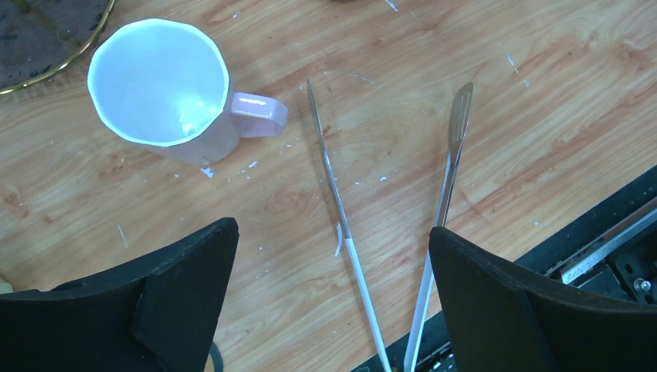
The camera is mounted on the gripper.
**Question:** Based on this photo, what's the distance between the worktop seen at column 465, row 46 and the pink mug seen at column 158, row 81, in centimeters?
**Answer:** The segment joining the worktop seen at column 465, row 46 and the pink mug seen at column 158, row 81 has a length of 29.7 centimeters.

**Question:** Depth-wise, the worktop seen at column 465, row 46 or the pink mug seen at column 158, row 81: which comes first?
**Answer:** Out of the worktop seen at column 465, row 46 and the pink mug seen at column 158, row 81, closest to the camera is the pink mug.

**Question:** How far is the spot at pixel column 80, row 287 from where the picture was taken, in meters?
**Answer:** The camera sees the spot at pixel column 80, row 287 at a depth of 0.071 meters.

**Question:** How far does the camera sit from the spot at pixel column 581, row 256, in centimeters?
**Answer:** The distance between the lens and the spot at pixel column 581, row 256 is 34.4 centimeters.

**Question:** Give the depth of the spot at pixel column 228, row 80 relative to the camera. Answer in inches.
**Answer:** Along the camera's viewing axis, the spot at pixel column 228, row 80 is 8.3 inches out.

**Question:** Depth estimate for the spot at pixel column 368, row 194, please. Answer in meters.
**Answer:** The range from the camera to the spot at pixel column 368, row 194 is 0.324 meters.

